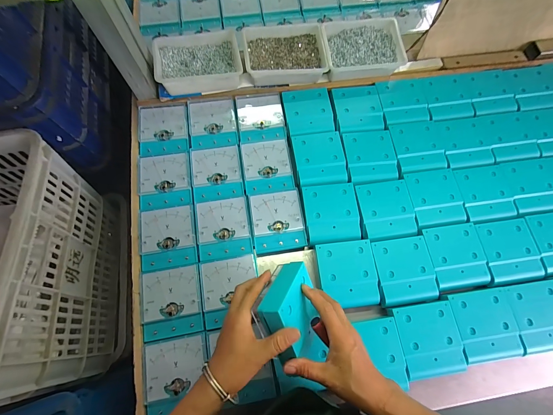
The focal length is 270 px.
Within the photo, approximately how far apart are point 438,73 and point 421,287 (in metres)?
0.483

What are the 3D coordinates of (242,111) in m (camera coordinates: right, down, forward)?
(-0.074, -0.208, 0.579)

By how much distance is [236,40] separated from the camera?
56.5 centimetres

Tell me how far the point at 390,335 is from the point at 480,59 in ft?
2.146

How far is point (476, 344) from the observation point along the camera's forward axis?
0.440m

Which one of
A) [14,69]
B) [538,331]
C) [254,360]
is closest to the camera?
[254,360]

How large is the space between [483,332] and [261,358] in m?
0.393

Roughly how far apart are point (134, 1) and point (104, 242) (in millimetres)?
603

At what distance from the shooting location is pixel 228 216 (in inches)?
19.98

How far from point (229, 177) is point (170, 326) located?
286 mm

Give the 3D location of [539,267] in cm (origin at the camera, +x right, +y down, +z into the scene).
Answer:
(47.5, 10.9, 48.3)

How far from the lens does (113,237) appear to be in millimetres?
702

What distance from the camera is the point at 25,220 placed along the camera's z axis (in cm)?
40.5

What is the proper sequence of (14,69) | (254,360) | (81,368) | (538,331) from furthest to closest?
1. (81,368)
2. (538,331)
3. (14,69)
4. (254,360)

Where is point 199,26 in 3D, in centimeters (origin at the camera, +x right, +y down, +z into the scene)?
(-18.8, -44.3, 65.8)

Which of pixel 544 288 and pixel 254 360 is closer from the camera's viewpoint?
pixel 254 360

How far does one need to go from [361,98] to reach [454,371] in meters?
0.537

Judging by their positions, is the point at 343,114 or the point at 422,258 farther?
the point at 343,114

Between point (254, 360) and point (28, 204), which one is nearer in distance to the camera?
point (254, 360)

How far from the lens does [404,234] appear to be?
504 millimetres

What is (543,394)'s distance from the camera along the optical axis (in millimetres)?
1088

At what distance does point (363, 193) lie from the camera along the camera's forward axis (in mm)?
520

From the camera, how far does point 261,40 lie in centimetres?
58.6
